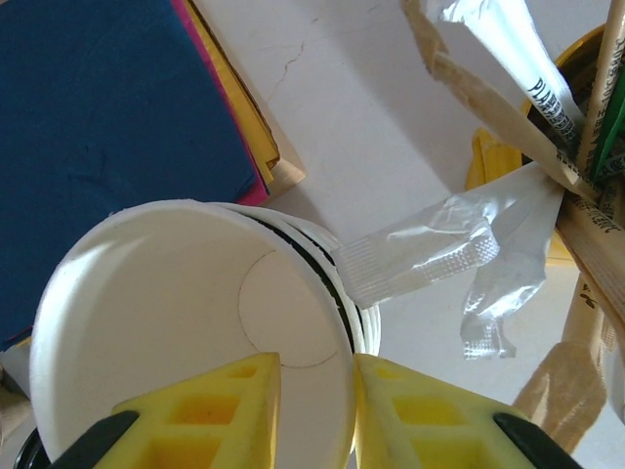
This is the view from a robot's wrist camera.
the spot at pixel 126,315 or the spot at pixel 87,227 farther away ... the spot at pixel 87,227
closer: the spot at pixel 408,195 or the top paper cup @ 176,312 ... the top paper cup @ 176,312
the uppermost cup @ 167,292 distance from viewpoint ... 14 centimetres
